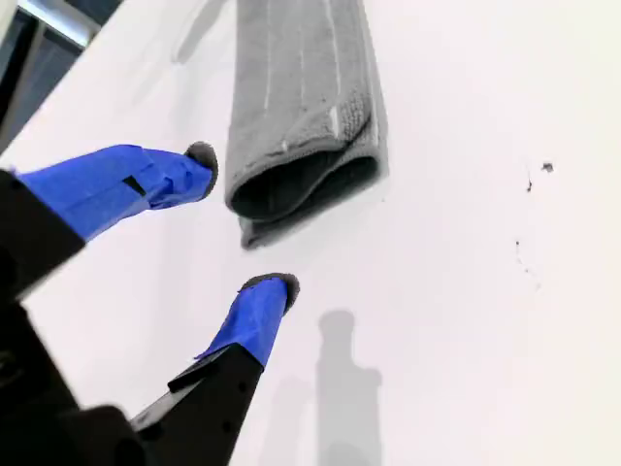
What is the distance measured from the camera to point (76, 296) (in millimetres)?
341

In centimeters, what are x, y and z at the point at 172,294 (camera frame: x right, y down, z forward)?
(-8.5, 3.7, 26.5)

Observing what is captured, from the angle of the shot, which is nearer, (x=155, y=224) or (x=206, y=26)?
(x=155, y=224)

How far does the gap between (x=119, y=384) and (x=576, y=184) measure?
0.258 m

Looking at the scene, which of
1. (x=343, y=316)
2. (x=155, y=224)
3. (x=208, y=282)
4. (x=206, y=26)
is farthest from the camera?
(x=206, y=26)

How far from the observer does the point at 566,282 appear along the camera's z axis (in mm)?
138

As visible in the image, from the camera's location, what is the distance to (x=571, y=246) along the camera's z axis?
141 mm

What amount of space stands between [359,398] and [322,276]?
0.055 metres

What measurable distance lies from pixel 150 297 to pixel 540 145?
0.760 feet

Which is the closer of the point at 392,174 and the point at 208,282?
the point at 392,174

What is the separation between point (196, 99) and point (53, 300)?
20.3 centimetres

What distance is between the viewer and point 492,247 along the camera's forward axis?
0.512ft

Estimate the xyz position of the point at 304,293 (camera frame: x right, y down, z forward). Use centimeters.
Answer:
(-0.5, 2.8, 20.2)

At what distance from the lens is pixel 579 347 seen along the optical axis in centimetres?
13.0

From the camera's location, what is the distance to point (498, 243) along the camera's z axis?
0.155 metres

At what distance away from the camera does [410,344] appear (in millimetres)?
162

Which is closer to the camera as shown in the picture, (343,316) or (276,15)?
(343,316)

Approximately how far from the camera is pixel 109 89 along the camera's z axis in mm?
455

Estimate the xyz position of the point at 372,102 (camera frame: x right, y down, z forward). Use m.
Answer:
(0.028, -0.062, 0.208)

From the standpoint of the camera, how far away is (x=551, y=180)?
15.1 centimetres

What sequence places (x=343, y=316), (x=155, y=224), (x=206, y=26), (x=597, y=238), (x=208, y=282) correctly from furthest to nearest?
(x=206, y=26) → (x=155, y=224) → (x=208, y=282) → (x=343, y=316) → (x=597, y=238)

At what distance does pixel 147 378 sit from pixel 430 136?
200mm

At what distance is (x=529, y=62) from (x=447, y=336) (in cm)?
10.9
